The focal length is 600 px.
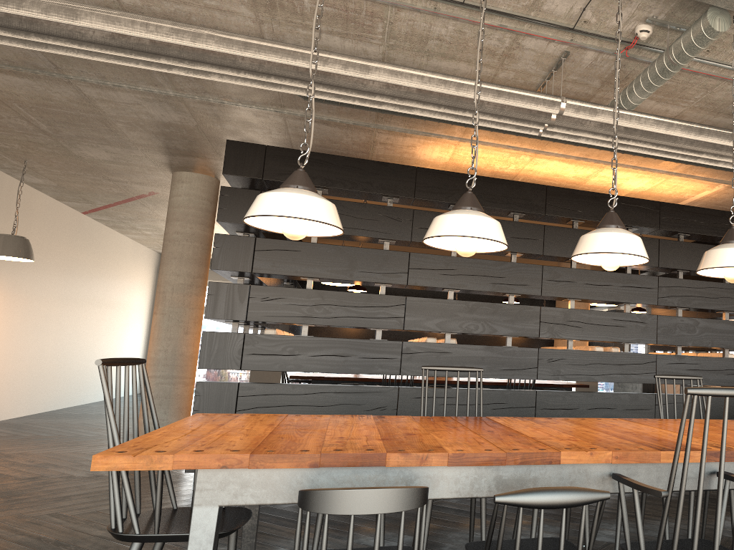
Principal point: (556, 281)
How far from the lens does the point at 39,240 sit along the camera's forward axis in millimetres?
8346

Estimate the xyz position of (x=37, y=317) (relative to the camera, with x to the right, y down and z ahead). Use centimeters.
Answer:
(-737, 52, 848)

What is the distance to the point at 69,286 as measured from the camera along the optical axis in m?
9.35

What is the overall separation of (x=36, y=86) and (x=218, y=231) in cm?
606

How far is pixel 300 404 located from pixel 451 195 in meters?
2.16

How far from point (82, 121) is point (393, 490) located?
595 cm

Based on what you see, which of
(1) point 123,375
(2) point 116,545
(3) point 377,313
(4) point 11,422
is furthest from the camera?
(1) point 123,375

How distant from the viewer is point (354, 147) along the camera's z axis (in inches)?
232

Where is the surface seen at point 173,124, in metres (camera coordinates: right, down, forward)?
(-3.54, -1.45, 5.52)

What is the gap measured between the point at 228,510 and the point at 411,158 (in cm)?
444

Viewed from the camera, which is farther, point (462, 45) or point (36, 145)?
point (36, 145)

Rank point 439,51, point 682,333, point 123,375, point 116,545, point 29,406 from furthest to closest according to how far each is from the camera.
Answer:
point 123,375, point 29,406, point 682,333, point 439,51, point 116,545

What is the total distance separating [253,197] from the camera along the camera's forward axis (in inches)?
190

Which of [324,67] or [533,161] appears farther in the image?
[533,161]

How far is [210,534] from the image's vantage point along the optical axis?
1.66 m

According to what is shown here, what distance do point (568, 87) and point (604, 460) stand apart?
10.3ft

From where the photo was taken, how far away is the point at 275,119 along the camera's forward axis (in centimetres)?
527

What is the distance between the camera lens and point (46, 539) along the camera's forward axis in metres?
3.26

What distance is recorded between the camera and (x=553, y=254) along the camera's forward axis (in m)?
5.62

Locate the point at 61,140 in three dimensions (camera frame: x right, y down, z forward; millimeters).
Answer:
(-5059, -1434, 6091)

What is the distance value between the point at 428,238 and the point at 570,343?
3.33 m

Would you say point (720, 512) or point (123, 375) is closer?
point (720, 512)

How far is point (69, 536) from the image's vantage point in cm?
332
